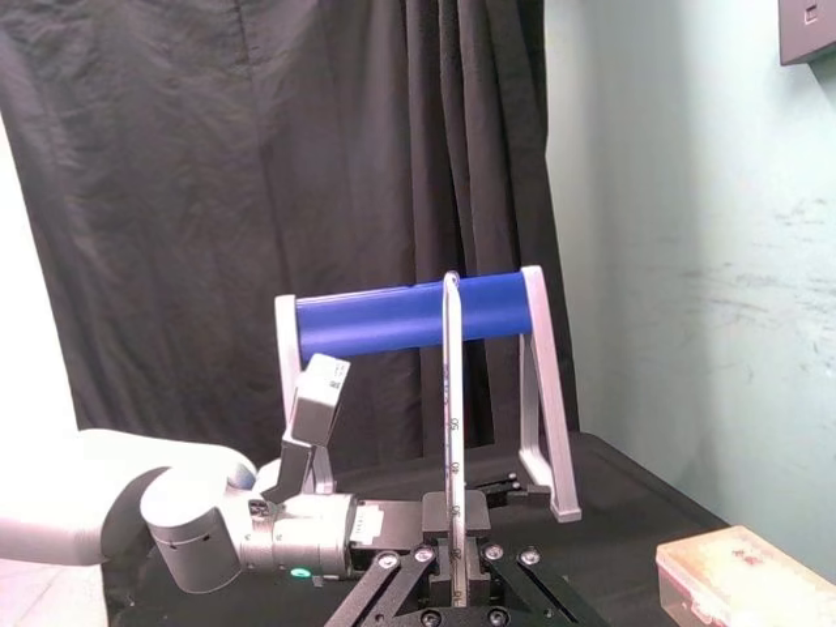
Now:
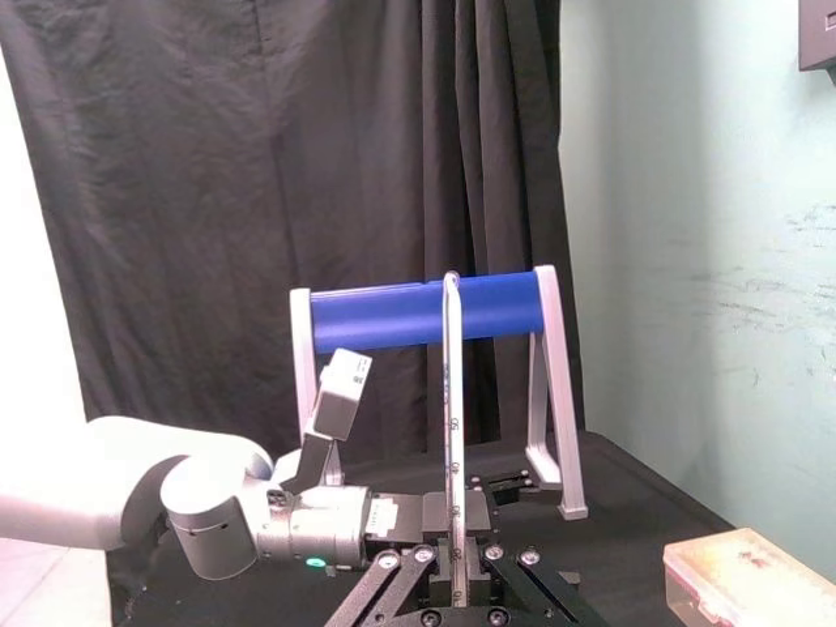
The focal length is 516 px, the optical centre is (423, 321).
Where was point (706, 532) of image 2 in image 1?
[700, 531]
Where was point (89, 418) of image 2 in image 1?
[79, 431]
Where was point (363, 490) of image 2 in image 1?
[347, 498]
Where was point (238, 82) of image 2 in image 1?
[224, 92]
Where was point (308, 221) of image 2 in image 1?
[298, 228]
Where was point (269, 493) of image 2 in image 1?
[251, 503]
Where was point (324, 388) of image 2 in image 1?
[300, 394]
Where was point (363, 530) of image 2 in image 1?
[348, 539]
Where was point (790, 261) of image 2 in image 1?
[779, 256]
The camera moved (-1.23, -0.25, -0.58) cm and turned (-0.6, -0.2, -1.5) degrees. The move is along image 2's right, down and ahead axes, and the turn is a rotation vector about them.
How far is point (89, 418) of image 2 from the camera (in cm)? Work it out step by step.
Same point in image 1: (79, 431)
Lens distortion: small
Corrected for the turn = (79, 431) rotated by (0.6, 0.2, 1.5) degrees = (80, 416)
Disparity in x = 80 - 89 = -9 px, too small to triangulate
Estimated depth ≈ 125.2 cm
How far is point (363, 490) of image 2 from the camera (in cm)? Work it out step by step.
Same point in image 1: (347, 498)
Lens distortion: small
Corrected for the turn = (347, 498) rotated by (0.6, 0.2, 1.5) degrees = (345, 490)
Disparity in x = 345 - 363 = -18 px
Pixels from centre = 345 - 423 = -78 px
Depth = (focal length × move right - pixels from centre × move ahead) / disparity = (516 × (-1.23) - (-78) × (-0.58)) / (-18) = (-634.68 - 45.24) / (-18) = -679.92 / (-18) = 37.8 cm
